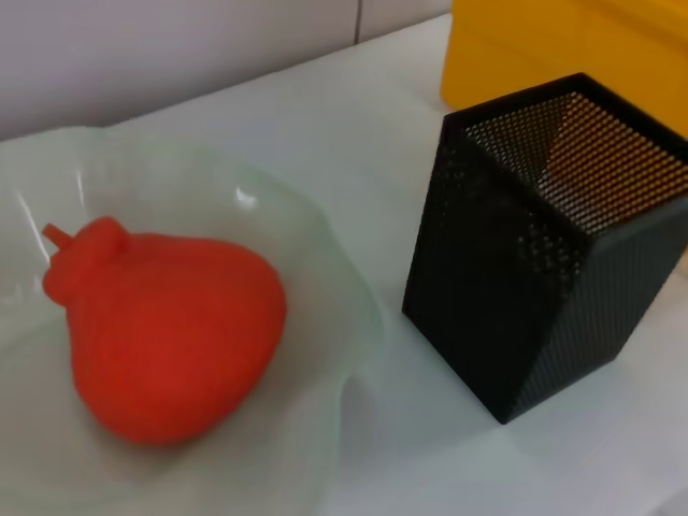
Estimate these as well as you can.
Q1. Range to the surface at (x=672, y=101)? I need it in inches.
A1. Close to 12 inches.

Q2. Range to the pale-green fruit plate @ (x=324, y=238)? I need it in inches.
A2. Close to 11 inches.

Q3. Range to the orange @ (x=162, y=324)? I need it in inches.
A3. Close to 9 inches.

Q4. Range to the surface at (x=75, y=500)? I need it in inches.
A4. Close to 9 inches.

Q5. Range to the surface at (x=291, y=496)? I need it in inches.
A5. Close to 9 inches.

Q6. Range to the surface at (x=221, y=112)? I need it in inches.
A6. Close to 17 inches.

